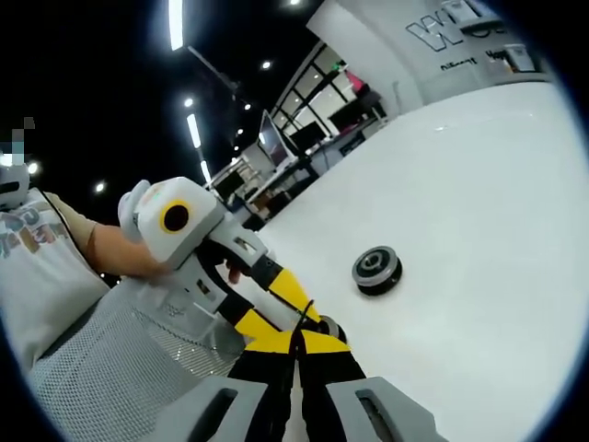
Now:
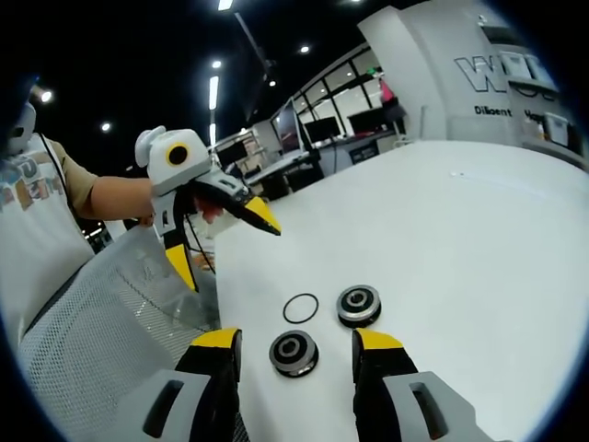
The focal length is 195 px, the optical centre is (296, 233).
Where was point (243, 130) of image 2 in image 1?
[234, 159]
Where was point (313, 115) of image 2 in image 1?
[295, 126]
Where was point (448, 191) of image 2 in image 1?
[436, 146]
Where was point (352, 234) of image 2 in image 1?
[355, 213]
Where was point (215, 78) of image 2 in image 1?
[192, 116]
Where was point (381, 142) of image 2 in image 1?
[366, 131]
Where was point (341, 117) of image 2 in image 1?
[322, 119]
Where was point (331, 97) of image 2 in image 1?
[307, 104]
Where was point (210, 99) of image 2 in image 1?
[193, 138]
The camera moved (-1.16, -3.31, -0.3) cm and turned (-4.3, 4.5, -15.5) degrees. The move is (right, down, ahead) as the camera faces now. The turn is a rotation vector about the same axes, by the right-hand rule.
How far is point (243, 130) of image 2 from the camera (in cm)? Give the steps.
Match in image 1: (234, 159)
Lens distortion: too large to triangulate
Estimated depth ≈ 394.7 cm
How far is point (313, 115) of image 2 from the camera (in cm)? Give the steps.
Match in image 1: (295, 126)
Lens distortion: too large to triangulate
Estimated depth ≈ 354.4 cm
